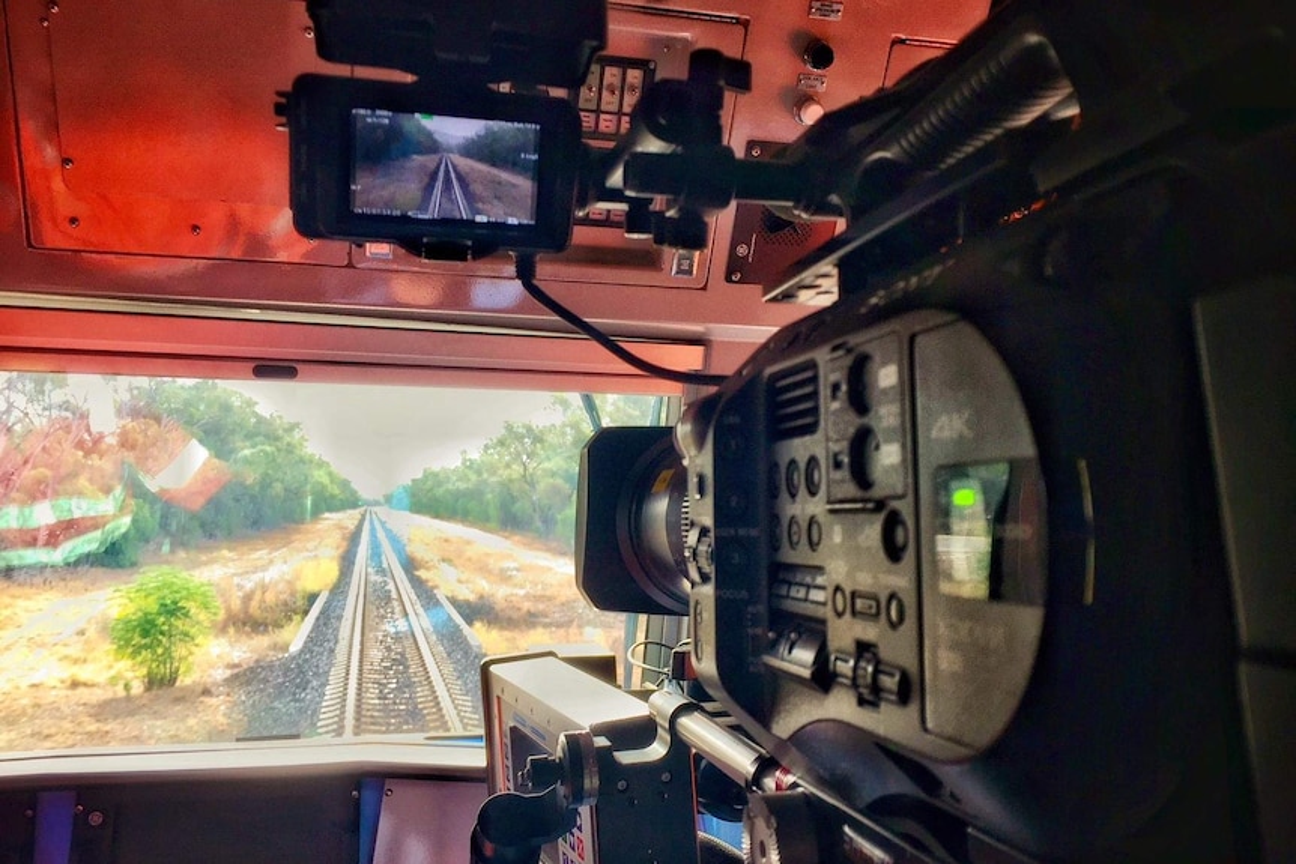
From the image, estimate how long the external camera monitor really is. I need it in cm. Round it.
around 12 cm
